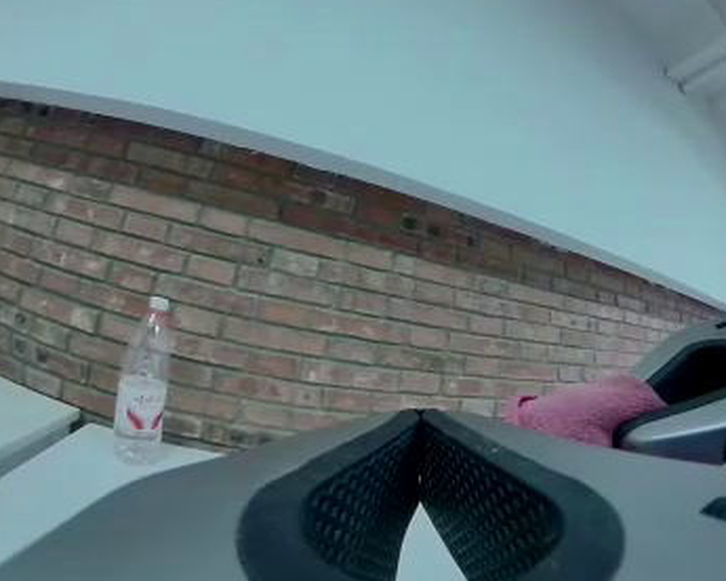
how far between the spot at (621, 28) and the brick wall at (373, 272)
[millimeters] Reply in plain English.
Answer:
The actual distance between the spot at (621, 28) and the brick wall at (373, 272) is close to 1993 mm.
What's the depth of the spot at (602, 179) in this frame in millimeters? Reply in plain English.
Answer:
Judging by eye, the spot at (602, 179) is 863 mm from the camera.
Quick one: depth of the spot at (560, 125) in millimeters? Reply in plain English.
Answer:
The photo places the spot at (560, 125) at a depth of 837 mm.
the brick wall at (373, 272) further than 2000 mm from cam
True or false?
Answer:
false
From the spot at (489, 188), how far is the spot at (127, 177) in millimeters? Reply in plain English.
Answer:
A straight line from the spot at (489, 188) to the spot at (127, 177) would be 906 mm long.
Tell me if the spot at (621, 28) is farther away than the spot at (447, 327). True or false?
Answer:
true
